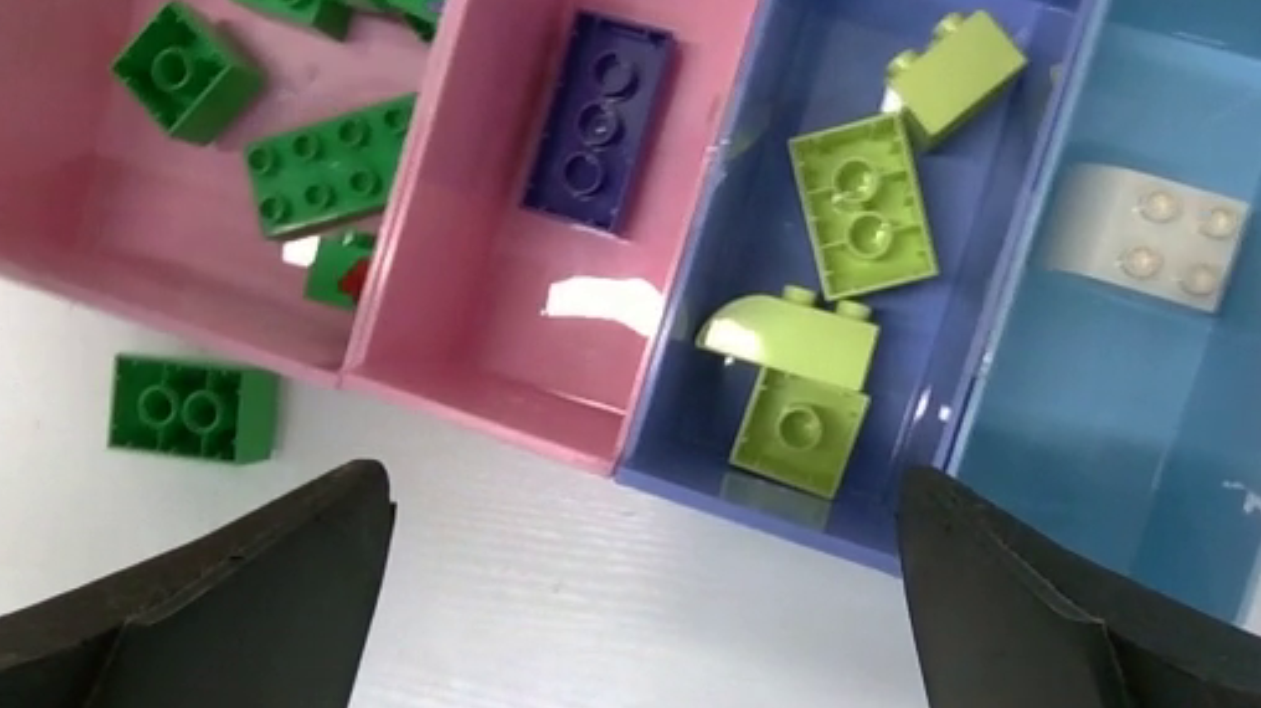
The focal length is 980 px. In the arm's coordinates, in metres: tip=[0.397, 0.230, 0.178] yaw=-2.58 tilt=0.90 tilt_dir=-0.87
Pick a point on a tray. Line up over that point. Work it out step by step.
Tray: pixel (485, 416)
Spot straight below the gripper: (742, 439)
Gap right in the image ≈ -0.060 m
Gap up in the image ≈ 0.008 m
Image right, in the arm's axes = (cos(yaw), sin(yaw)) = (cos(-2.58), sin(-2.58)) = (-0.846, -0.533)
Image up, in the arm's axes = (-sin(yaw), cos(yaw)) = (0.533, -0.846)
Move = gap right × image right + gap up × image up = -0.060 × (-0.846, -0.533) + 0.008 × (0.533, -0.846) = (0.055, 0.025) m
New position = tip + move = (0.397, 0.230) + (0.055, 0.025) = (0.452, 0.255) m
Length of the move = √(0.055² + 0.025²) = 0.060 m
Lined up to begin with (within 0.02 m)? 0.060 ≥ 0.02, so no
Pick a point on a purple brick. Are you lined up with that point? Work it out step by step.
Purple brick: pixel (599, 113)
Spot straight below the gripper: (742, 439)
Gap right in the image ≈ -0.045 m
Gap up in the image ≈ 0.099 m
Image right, in the arm's axes = (cos(yaw), sin(yaw)) = (cos(-2.58), sin(-2.58)) = (-0.846, -0.533)
Image up, in the arm's axes = (-sin(yaw), cos(yaw)) = (0.533, -0.846)
Move = gap right × image right + gap up × image up = -0.045 × (-0.846, -0.533) + 0.099 × (0.533, -0.846) = (0.091, -0.060) m
New position = tip + move = (0.397, 0.230) + (0.091, -0.060) = (0.488, 0.170) m
Length of the move = √(0.091² + (-0.060)²) = 0.109 m
Lined up (within 0.02 m)? 0.109 ≥ 0.02, so no
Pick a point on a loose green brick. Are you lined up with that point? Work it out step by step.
Loose green brick: pixel (192, 408)
Spot straight below the gripper: (742, 439)
Gap right in the image ≈ -0.177 m
Gap up in the image ≈ 0.008 m
Image right, in the arm's axes = (cos(yaw), sin(yaw)) = (cos(-2.58), sin(-2.58)) = (-0.846, -0.533)
Image up, in the arm's axes = (-sin(yaw), cos(yaw)) = (0.533, -0.846)
Move = gap right × image right + gap up × image up = -0.177 × (-0.846, -0.533) + 0.008 × (0.533, -0.846) = (0.154, 0.088) m
New position = tip + move = (0.397, 0.230) + (0.154, 0.088) = (0.551, 0.318) m
Length of the move = √(0.154² + 0.088²) = 0.177 m
Lined up (within 0.02 m)? 0.177 ≥ 0.02, so no
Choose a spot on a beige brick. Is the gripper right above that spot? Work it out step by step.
Beige brick: pixel (1153, 237)
Spot straight below the gripper: (742, 439)
Gap right in the image ≈ 0.113 m
Gap up in the image ≈ 0.057 m
Image right, in the arm's axes = (cos(yaw), sin(yaw)) = (cos(-2.58), sin(-2.58)) = (-0.846, -0.533)
Image up, in the arm's axes = (-sin(yaw), cos(yaw)) = (0.533, -0.846)
Move = gap right × image right + gap up × image up = 0.113 × (-0.846, -0.533) + 0.057 × (0.533, -0.846) = (-0.065, -0.108) m
New position = tip + move = (0.397, 0.230) + (-0.065, -0.108) = (0.332, 0.122) m
Length of the move = √((-0.065)² + (-0.108)²) = 0.126 m
Lined up (within 0.02 m)? 0.126 ≥ 0.02, so no
